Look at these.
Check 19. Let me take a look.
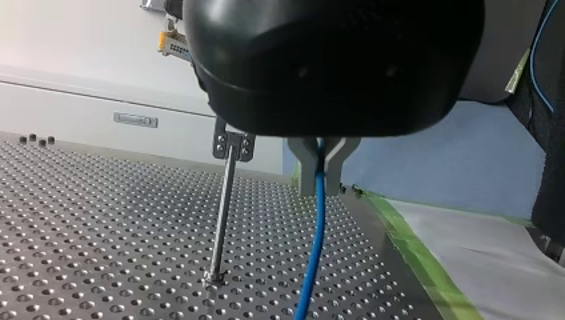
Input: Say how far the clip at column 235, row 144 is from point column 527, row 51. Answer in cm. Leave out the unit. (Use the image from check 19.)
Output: 112.5
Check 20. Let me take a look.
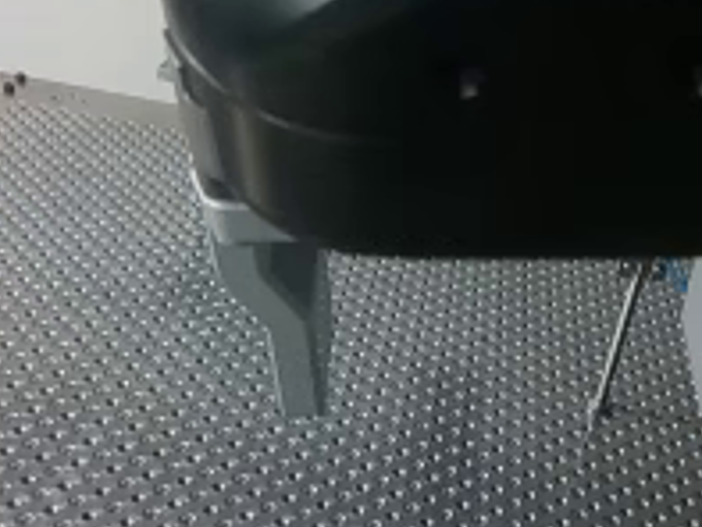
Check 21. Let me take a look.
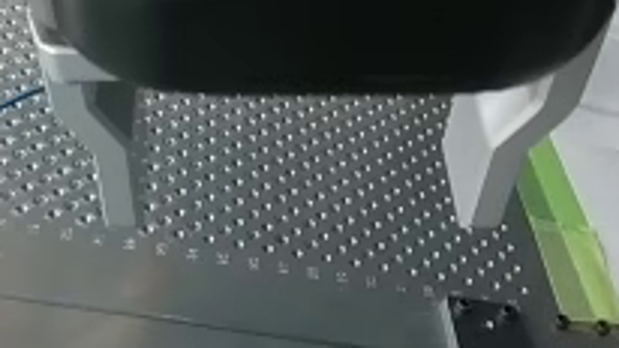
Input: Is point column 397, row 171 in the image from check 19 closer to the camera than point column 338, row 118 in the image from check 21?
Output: no
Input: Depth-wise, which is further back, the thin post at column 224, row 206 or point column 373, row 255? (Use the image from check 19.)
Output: point column 373, row 255
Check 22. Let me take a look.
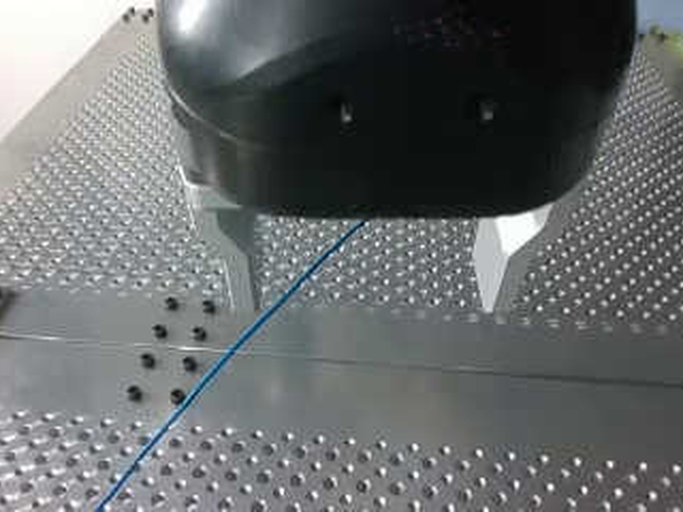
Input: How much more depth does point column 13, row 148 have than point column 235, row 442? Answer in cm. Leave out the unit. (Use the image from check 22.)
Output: 28.4
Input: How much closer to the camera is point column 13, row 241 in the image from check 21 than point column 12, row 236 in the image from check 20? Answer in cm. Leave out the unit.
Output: 29.5
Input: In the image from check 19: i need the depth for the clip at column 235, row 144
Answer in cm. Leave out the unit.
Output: 31.3
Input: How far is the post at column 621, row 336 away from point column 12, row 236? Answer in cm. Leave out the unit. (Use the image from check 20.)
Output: 45.3
